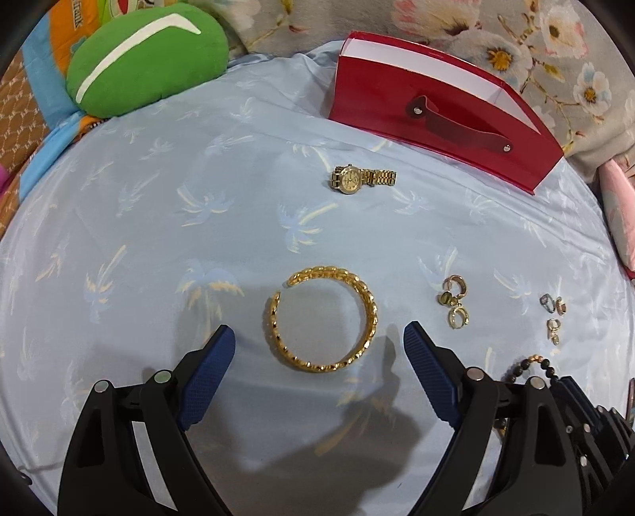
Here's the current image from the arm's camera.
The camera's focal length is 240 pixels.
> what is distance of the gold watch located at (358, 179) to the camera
0.189 m.
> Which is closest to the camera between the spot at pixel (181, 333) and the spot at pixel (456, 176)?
The spot at pixel (181, 333).
